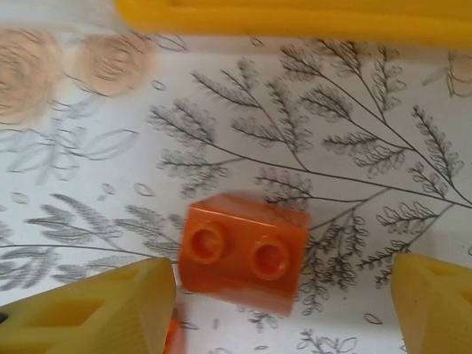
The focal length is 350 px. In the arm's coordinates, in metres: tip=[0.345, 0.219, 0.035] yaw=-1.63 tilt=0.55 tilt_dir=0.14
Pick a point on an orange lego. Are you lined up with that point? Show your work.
Orange lego: at (242, 253)
Where the gripper would land: (283, 272)
Gap right in the picture ~ -0.009 m
Gap up in the picture ~ 0.006 m
Picture right, in the arm's axes = (cos(yaw), sin(yaw)) = (cos(-1.63), sin(-1.63)) = (-0.059, -0.998)
Picture up, in the arm's axes = (-sin(yaw), cos(yaw)) = (0.998, -0.059)
Move = gap right * picture right + gap up * picture up = -0.009 * (-0.059, -0.998) + 0.006 * (0.998, -0.059) = (0.007, 0.009) m
Target = tip + move = (0.345, 0.219) + (0.007, 0.009) = (0.352, 0.228) m
Distance to move = sqrt(0.007**2 + 0.009**2) = 0.011 m
Lined up (within 0.02 m)? 0.011 < 0.02, so yes
